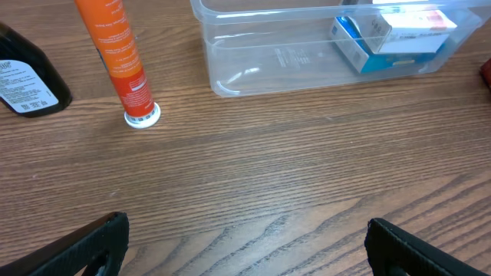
Someone behind the camera is looking at the white cap at 143,122. Which way should they turn their head to see the small dark bottle at 34,91, right or left? Answer in JSON.
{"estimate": "left"}
Placing a thin print of this photo face down on a lightbox and looking down through the paper, which side would the white cap at 143,122 appear on: right or left? Answer in JSON.
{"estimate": "right"}
